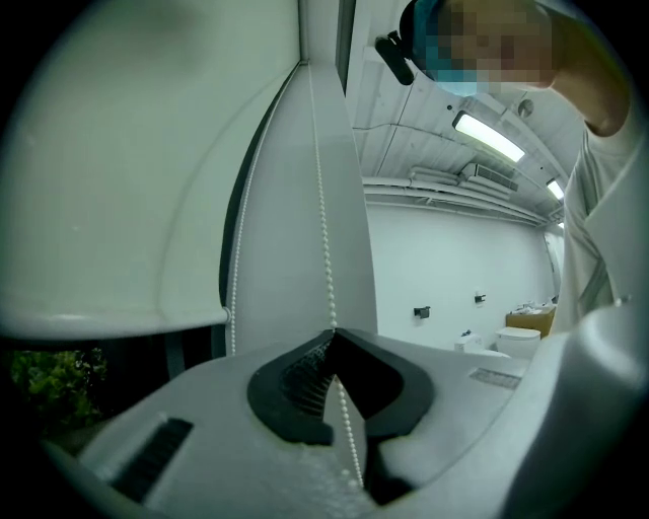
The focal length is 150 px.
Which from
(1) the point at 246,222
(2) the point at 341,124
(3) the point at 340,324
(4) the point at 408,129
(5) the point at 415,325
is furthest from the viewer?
(5) the point at 415,325

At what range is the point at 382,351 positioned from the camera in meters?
0.072

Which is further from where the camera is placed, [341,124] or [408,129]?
[408,129]

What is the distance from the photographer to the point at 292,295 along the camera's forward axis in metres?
0.212

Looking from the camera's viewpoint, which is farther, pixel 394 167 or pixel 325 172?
pixel 394 167

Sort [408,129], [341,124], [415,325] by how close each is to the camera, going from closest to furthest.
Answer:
1. [341,124]
2. [408,129]
3. [415,325]

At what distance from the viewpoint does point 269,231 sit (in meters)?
0.236

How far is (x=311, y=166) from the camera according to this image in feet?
0.881

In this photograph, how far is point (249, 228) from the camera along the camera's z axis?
238 millimetres

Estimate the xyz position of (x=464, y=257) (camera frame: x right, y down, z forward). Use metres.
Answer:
(1.909, -0.013, 1.688)

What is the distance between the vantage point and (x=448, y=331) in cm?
146.1

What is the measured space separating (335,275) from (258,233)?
0.462ft

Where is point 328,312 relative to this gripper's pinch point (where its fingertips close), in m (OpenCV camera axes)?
(-0.006, 0.021, 0.095)

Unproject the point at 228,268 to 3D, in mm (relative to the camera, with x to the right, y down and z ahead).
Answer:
(-155, 15, 218)

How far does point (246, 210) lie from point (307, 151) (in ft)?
0.576

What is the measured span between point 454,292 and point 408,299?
0.704m

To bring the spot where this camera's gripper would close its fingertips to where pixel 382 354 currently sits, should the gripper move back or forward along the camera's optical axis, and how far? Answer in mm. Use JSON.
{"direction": "back", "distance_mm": 41}

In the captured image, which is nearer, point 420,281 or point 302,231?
point 302,231

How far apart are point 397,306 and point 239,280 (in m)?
1.689

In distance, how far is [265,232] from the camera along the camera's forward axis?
0.235m

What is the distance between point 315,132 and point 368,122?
1278mm

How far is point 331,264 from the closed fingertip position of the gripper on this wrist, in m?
0.121

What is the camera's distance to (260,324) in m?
0.201

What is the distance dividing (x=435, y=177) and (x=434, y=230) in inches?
26.62

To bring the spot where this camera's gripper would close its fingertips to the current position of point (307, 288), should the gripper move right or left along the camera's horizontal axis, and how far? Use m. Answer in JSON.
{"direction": "left", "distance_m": 0.035}

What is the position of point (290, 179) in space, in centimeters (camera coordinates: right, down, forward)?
(-6.7, -14.7, 26.1)

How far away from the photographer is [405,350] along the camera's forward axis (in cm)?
7.0
